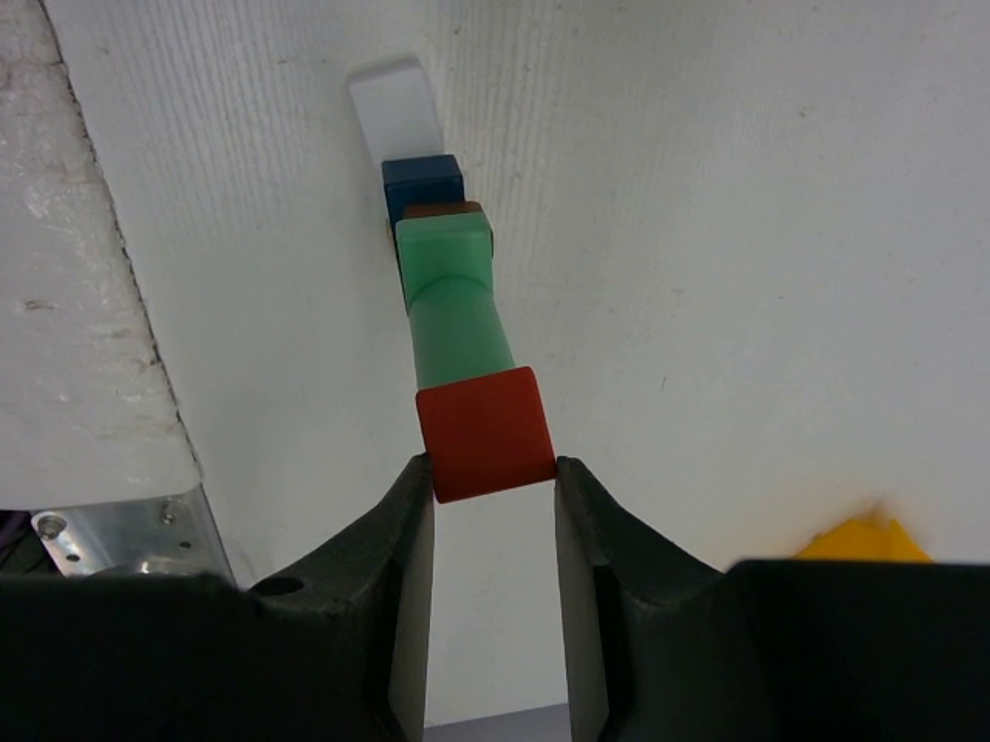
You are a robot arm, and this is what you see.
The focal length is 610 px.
Which side of the green block located at (444,245), right or left as the camera sees it, would you poke so that it slides farther from the metal bracket?
Left.
If the metal bracket and the green cylinder located at (457,326) swapped places, which way would the green cylinder located at (457,326) have to move across the image, left or right?
Left.
When painting this scene from back to front, would the metal bracket be painted after the green block located at (444,245)?
No.
Would a student be correct in claiming the camera is closer to the metal bracket than to the red cube located at (484,433)?
No.
